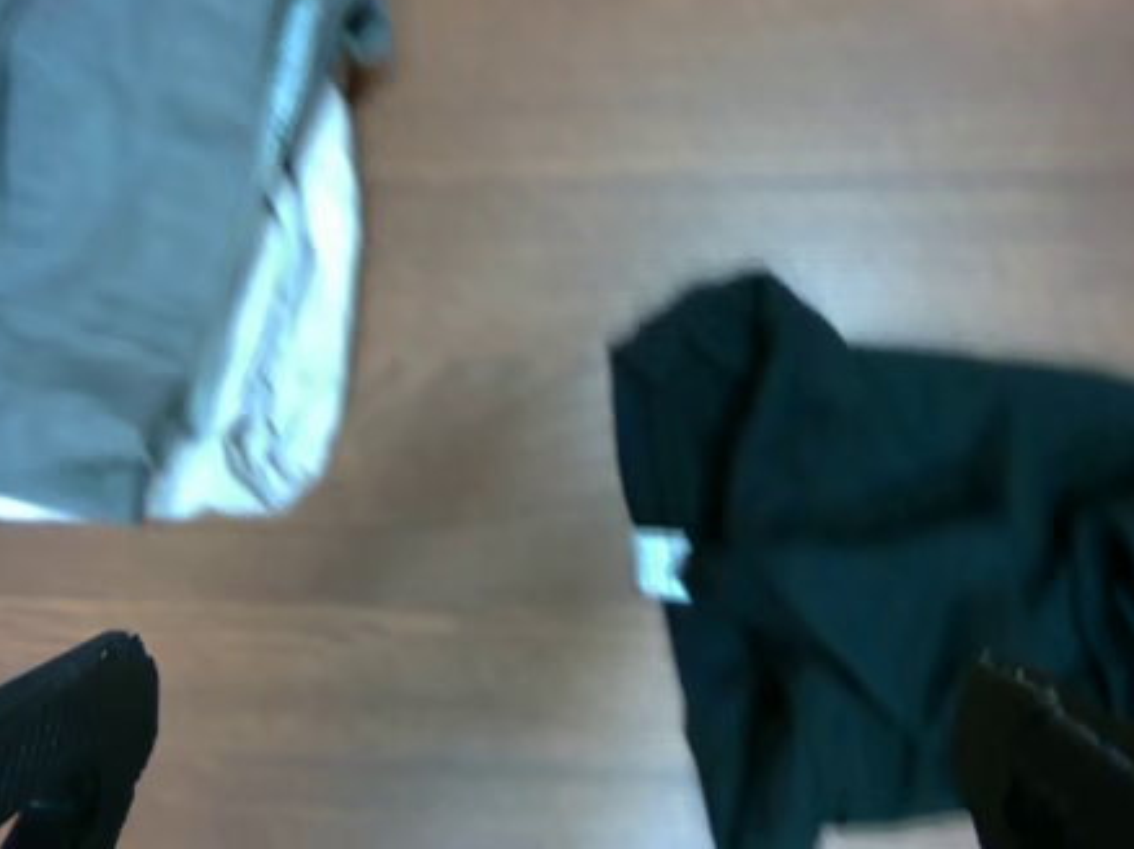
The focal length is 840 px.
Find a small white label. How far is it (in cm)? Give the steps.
Pixel: (664, 542)
Opposite edges: (662, 529), (662, 599)
Apparent size = 599 - 529 = 70 px
Actual size ~ 3.3 cm
Distance from the camera = focal length * actual size / apparent size = 840 * 3.3 / 70 = 39.6 cm
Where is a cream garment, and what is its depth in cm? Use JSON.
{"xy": [242, 469], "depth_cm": 38.4}
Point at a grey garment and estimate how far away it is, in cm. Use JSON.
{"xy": [6, 146], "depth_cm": 32.7}
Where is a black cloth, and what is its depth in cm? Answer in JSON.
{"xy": [1093, 526], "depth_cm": 36.0}
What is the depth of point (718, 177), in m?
0.413
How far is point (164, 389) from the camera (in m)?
0.316
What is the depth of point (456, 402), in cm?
41.4
